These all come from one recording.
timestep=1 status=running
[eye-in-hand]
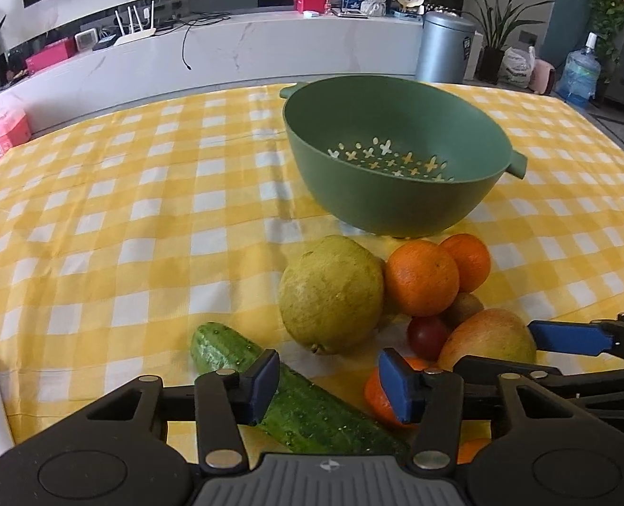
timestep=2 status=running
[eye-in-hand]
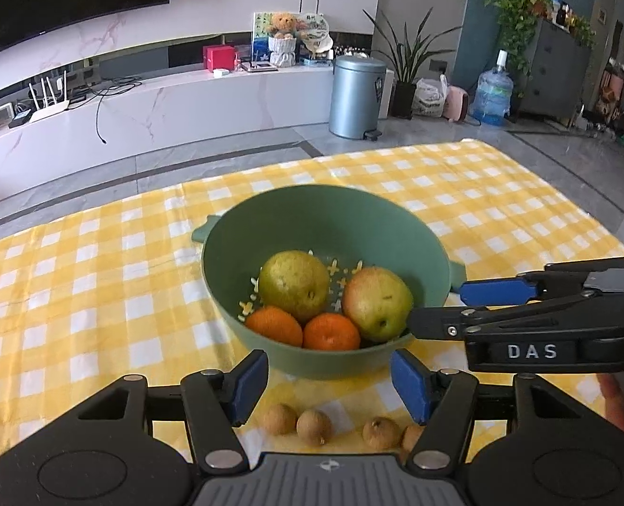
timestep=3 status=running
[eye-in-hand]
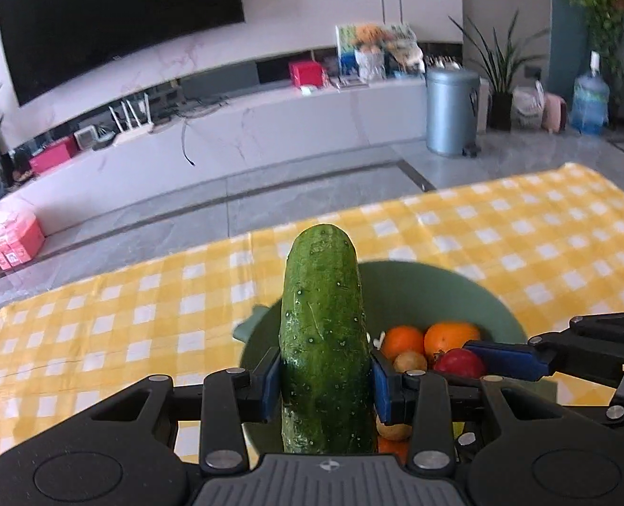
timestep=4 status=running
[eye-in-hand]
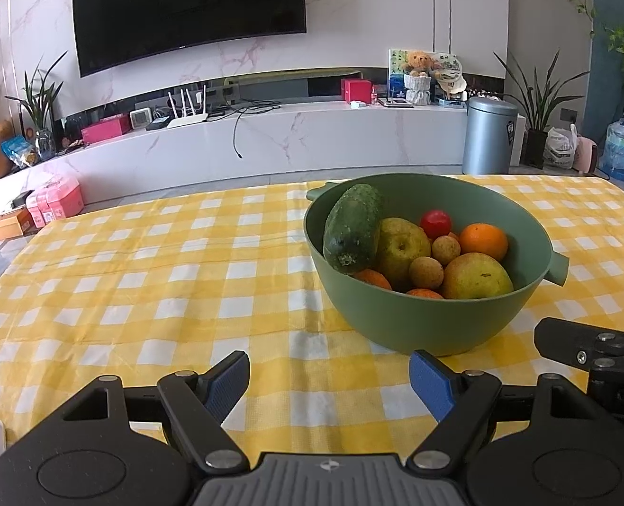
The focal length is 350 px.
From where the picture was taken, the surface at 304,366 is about 251mm away.
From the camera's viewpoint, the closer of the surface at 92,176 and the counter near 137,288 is the counter near 137,288.
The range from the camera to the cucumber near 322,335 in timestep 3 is 128mm.
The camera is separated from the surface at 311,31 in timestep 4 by 1566mm.
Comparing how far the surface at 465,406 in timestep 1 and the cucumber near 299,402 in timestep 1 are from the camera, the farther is the cucumber near 299,402 in timestep 1.
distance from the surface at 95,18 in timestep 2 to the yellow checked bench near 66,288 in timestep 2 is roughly 1596mm
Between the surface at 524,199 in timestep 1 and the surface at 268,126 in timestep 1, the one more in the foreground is the surface at 524,199 in timestep 1.
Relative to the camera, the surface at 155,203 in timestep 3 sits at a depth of 1522mm.
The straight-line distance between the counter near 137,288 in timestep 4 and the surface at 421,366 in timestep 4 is 316mm.
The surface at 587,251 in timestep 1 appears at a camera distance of 292mm.
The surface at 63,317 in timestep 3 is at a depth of 398mm.
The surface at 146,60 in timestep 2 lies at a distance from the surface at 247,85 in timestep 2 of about 581mm.
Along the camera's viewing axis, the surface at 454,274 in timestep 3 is 261mm out.
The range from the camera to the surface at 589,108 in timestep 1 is 1882mm.
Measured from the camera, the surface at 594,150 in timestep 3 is 1568mm away.
